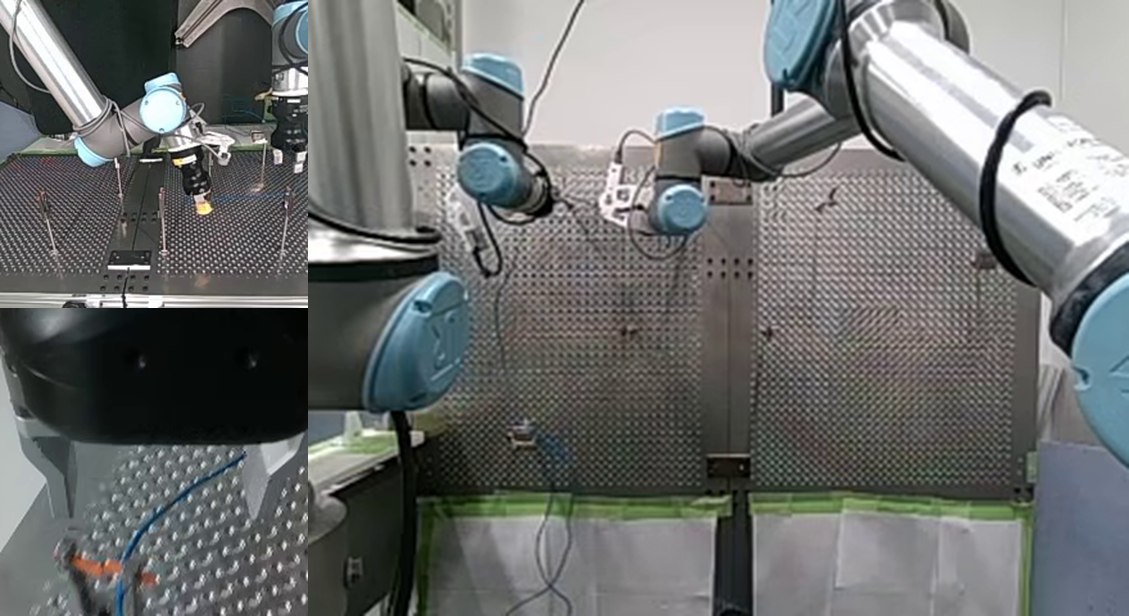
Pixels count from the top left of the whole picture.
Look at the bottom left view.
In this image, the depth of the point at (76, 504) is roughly 41.5 centimetres.
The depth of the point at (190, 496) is 42.0 centimetres.
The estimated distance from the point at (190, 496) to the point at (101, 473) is 8.1 centimetres.
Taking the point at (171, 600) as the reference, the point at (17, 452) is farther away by 10.9 centimetres.
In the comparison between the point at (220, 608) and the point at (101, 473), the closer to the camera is the point at (220, 608).
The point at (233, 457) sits 44.8 centimetres from the camera.
